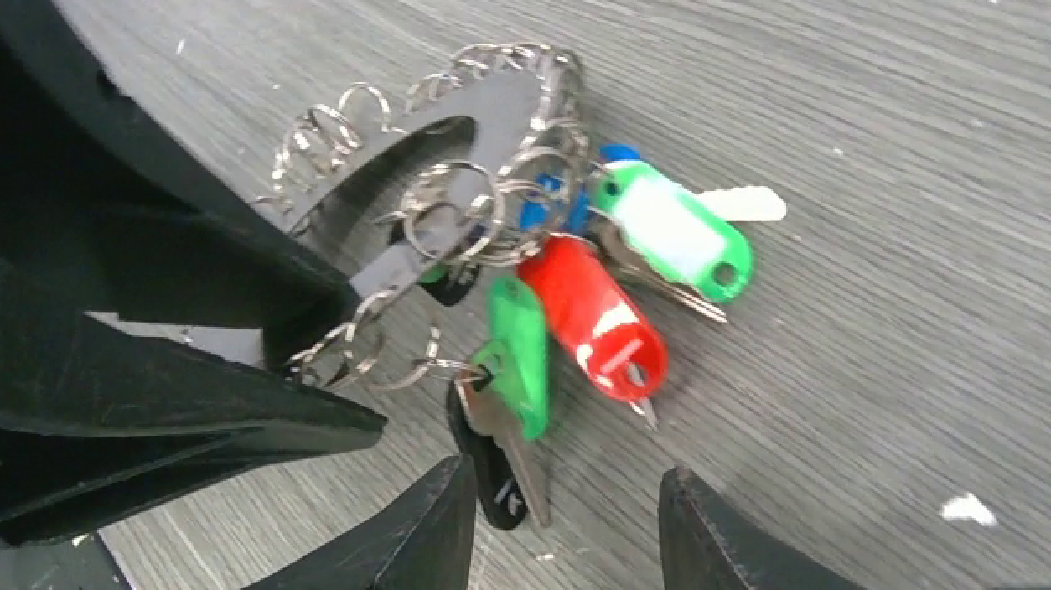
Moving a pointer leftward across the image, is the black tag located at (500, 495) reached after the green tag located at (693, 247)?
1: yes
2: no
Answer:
1
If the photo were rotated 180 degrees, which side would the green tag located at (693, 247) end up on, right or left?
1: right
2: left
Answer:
2
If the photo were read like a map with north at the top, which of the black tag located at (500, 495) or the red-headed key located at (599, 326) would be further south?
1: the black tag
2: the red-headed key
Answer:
1
